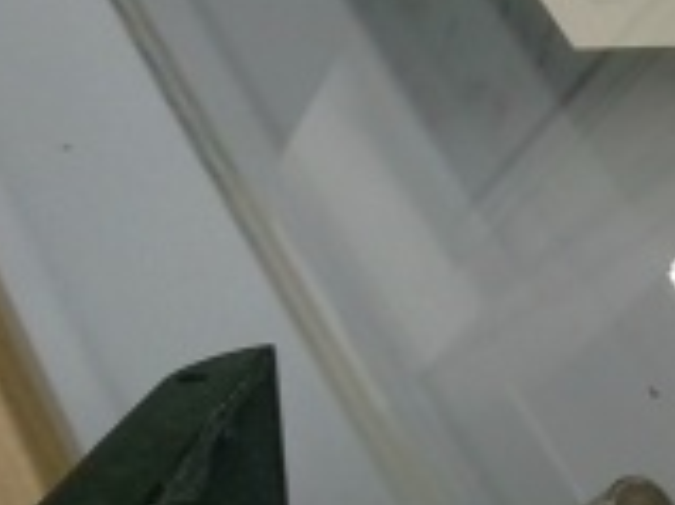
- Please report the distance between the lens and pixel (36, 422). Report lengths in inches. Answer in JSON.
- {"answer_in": 5.7}
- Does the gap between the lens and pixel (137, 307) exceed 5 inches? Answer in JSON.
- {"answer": true}
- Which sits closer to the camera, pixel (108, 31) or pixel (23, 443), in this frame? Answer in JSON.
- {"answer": "pixel (23, 443)"}
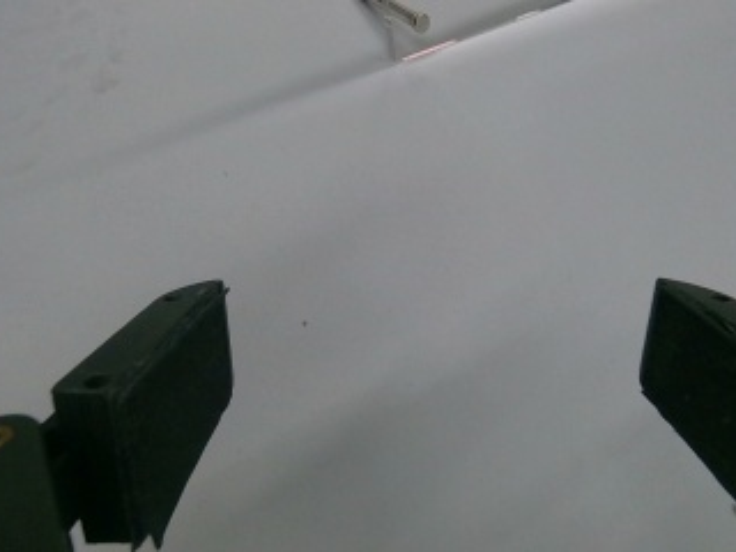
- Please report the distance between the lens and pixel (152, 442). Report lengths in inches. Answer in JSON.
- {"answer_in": 2.8}
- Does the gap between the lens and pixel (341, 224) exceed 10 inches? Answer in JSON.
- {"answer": false}
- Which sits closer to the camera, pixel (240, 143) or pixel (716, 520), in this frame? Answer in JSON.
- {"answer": "pixel (716, 520)"}
